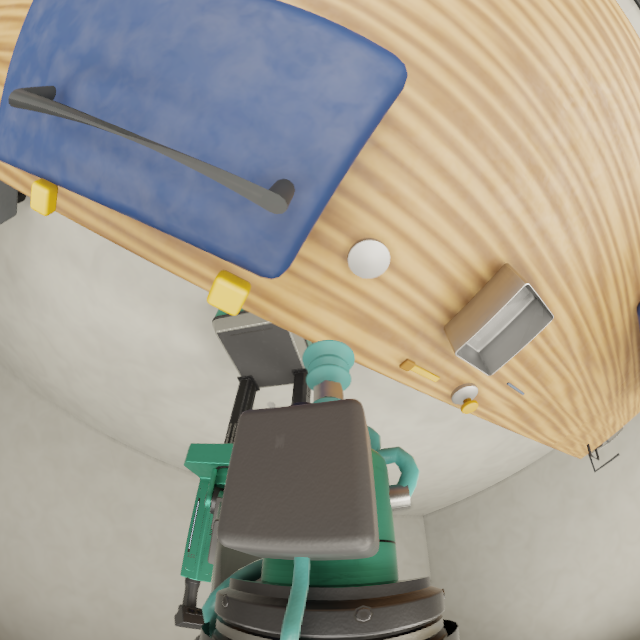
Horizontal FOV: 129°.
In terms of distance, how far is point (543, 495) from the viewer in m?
2.993

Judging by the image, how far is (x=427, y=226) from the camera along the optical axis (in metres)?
0.484

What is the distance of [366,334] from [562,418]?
3.912 ft

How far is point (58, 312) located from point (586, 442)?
423.8 cm

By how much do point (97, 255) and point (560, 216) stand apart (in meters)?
2.199

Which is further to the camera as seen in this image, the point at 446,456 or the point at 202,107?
the point at 446,456

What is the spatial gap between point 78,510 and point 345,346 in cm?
425.8

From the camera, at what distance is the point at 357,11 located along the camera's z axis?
0.827 ft

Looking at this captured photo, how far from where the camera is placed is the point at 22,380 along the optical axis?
245.5 cm

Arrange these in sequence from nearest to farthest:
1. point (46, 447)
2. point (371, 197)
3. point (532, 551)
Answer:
point (371, 197)
point (46, 447)
point (532, 551)

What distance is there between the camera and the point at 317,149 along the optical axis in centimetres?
25.9

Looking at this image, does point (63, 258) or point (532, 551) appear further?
point (532, 551)

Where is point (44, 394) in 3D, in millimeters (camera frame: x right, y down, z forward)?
(-3894, 1053, 2572)

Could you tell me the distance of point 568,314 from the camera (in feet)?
1.953

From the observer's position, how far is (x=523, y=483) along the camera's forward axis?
3449mm

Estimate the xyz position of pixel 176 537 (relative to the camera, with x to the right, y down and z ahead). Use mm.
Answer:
(-1859, 2817, 2592)

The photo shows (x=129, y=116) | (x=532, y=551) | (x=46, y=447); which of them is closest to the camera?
(x=129, y=116)

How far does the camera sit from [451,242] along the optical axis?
0.500 m

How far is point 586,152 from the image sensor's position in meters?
0.337

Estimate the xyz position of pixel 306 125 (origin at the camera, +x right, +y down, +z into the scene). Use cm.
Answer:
(-1.4, -19.8, 24.3)

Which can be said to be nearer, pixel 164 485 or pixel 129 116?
pixel 129 116

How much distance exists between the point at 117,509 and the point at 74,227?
3.354 metres

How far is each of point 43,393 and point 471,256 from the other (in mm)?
4824
